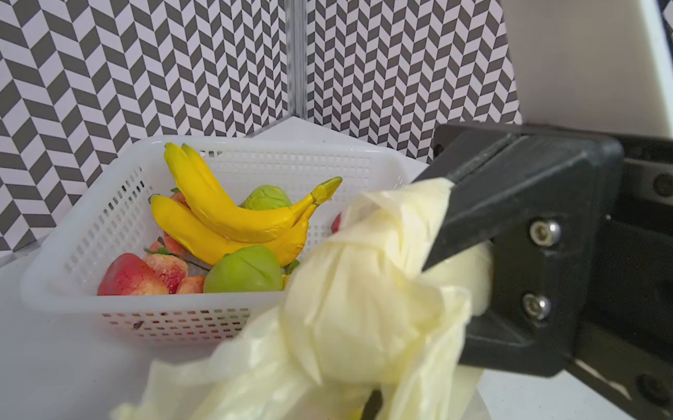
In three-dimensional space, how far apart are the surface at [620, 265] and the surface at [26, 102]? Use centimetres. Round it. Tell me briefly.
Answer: Roughly 57 centimetres.
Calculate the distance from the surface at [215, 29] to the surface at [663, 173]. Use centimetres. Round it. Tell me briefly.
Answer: roughly 66 centimetres
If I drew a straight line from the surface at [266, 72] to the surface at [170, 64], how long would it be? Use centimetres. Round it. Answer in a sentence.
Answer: I'd say 22 centimetres.
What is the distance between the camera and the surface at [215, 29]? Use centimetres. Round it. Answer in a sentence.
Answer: It's 62 centimetres away.
